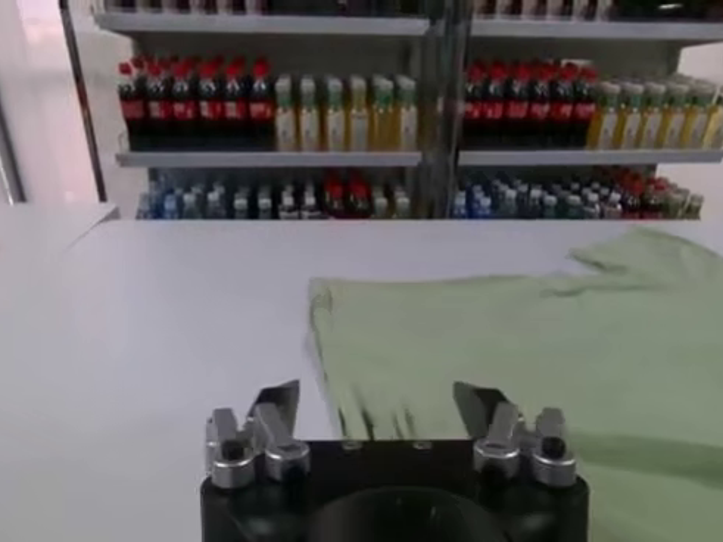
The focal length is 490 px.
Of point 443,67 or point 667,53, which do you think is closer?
point 443,67

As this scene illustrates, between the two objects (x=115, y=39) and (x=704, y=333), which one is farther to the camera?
(x=115, y=39)

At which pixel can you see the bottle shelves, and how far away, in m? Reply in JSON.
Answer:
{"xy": [276, 149], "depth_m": 1.457}

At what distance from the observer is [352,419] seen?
1.115 ft

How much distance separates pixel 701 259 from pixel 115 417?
66.5 cm

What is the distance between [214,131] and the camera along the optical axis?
1.431 m

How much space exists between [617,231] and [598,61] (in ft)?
4.455

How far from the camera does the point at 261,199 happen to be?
154.1 centimetres

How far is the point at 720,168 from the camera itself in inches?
65.82

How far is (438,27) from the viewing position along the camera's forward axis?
132.7 cm

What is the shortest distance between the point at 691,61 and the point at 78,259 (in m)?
2.039

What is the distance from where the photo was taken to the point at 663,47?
1.778 m

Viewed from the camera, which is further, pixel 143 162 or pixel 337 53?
pixel 337 53

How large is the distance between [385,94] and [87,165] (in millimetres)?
1508

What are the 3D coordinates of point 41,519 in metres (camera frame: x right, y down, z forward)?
(-0.179, 0.139, 0.262)

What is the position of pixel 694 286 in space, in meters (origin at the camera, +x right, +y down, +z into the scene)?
(0.371, 0.017, 0.547)

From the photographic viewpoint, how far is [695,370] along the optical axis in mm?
407

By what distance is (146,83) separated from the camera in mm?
1361
